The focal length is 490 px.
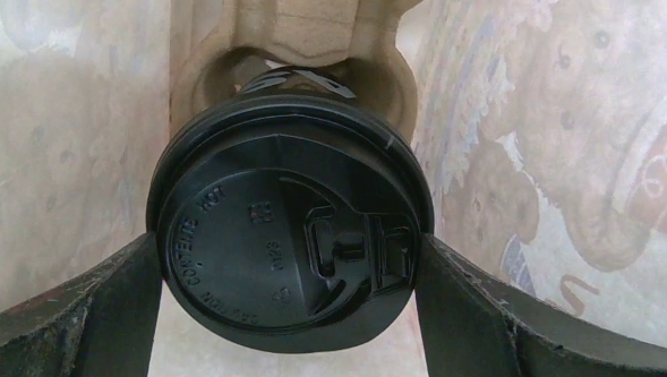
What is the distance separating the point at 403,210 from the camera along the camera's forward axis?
13.2cm

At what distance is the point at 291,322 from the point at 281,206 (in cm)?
3.6

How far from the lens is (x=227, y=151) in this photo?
0.12m

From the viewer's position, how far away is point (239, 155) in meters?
0.13

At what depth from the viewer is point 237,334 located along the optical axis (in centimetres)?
14.4

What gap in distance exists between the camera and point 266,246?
0.14m

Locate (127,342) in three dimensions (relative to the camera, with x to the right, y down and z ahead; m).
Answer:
(-0.047, 0.035, 0.108)

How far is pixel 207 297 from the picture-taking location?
13.9 centimetres

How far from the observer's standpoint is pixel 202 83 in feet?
0.72

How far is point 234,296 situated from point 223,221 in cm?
2.3

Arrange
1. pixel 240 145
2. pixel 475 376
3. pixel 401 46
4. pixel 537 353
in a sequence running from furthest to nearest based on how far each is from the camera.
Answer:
pixel 401 46 > pixel 240 145 > pixel 475 376 > pixel 537 353

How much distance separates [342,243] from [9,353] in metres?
0.08

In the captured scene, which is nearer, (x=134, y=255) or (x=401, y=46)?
(x=134, y=255)

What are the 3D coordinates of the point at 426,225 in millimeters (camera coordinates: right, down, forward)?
(25, 10, 137)

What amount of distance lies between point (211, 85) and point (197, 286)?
0.12 metres

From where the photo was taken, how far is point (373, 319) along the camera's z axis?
142 millimetres

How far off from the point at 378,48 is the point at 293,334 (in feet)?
0.44

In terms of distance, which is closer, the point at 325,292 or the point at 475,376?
the point at 475,376

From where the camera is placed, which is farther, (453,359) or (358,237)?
(358,237)

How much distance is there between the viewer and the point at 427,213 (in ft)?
0.46

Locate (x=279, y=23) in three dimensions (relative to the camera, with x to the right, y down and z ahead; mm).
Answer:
(-24, -72, 209)

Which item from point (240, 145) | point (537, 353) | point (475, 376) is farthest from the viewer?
point (240, 145)
